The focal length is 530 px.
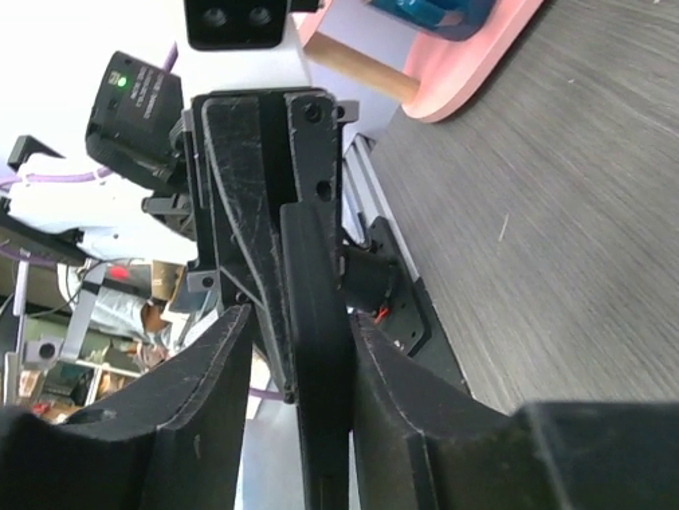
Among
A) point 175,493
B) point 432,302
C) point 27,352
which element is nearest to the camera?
point 175,493

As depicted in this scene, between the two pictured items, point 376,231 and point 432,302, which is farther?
point 376,231

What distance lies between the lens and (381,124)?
0.78 m

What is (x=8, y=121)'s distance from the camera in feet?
2.18

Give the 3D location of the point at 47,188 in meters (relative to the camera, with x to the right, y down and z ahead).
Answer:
(-0.250, -0.057, 0.434)

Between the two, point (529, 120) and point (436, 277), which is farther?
point (436, 277)

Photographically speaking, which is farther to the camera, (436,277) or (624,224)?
(436,277)

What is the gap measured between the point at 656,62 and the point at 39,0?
0.61m

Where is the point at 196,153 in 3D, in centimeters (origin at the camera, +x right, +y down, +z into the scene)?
(-6.1, -4.3, 22.1)

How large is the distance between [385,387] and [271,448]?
2.203 ft

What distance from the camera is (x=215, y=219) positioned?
228 millimetres

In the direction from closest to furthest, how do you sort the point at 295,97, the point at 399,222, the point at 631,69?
the point at 295,97 < the point at 631,69 < the point at 399,222

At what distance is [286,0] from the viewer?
0.679 feet

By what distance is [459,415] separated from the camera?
0.07 m

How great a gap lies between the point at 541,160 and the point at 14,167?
18.15 inches

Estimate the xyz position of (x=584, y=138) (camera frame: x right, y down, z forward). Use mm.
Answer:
(177, -84, 392)

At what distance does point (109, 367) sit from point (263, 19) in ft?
13.03

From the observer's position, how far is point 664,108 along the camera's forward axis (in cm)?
34.1

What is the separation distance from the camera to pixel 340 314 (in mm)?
131

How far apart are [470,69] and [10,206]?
1.459 ft

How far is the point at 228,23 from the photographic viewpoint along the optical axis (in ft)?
0.70

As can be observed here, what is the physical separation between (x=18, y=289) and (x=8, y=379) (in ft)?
0.37

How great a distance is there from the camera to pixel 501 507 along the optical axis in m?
0.04
